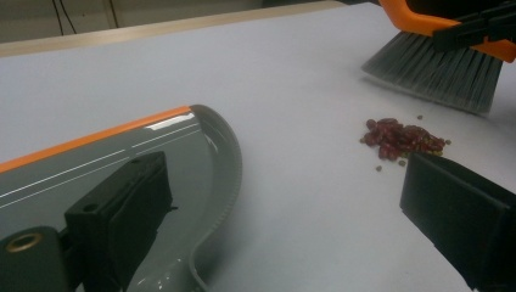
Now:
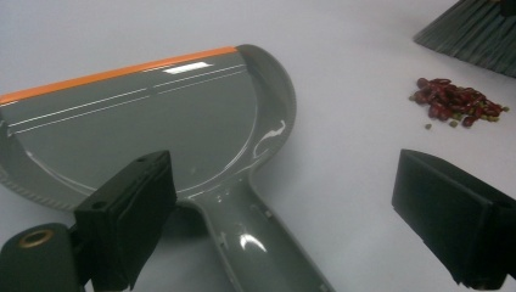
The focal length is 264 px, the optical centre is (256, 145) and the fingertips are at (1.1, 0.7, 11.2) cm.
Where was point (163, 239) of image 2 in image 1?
out of view
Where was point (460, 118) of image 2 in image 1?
[408, 156]
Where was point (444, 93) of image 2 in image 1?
[391, 133]
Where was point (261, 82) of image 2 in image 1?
[214, 140]
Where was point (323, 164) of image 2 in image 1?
[278, 221]
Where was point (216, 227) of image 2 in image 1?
out of view
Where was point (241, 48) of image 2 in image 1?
[193, 107]
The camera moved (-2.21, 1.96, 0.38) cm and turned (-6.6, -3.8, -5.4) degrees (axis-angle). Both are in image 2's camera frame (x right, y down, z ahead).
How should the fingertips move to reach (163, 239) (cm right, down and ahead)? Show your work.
Match in image 1: out of view, so can't triangulate
Depth by eye ≈ 13.2 cm
Right of the camera = (x - centre x) · depth / focal length = (163 - 256) · 13.2 / 264 = -4.6 cm
Down from the camera = (y - centre y) · depth / focal length = (239 - 145) · 13.2 / 264 = 4.7 cm
From the fingertips = (right, down, depth) - fingertips = (-4.6, 4.7, 13.2) - (1.1, 0.7, 11.2) = (-5.7, 4.0, 2.0) cm
Is that point where the fingertips would close? no
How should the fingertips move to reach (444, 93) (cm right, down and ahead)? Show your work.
Match in image 1: (391, 133)
Lens distortion: small
Without the rotation = (391, 133) rotated by (6.6, 3.8, 5.4) degrees = (417, 116)
Shift in x = 417 - 444 = -27 px
Pixels from centre = 417 - 256 = 161 px
Depth = (focal length · move right - pixels from centre · move ahead) / shift = (264 · (-2.21) - 161 · 0.38) / (-27) = (-583.44 - 61.18) / (-27) = -644.62 / (-27) = 23.9 cm
Right of the camera ≈ 17.2 cm
Down from the camera ≈ -4.8 cm
From the fingertips = (right, down, depth) - fingertips = (17.2, -4.8, 23.9) - (1.1, 0.7, 11.2) = (16.1, -5.5, 12.7) cm
Is that point where the fingertips would close? no
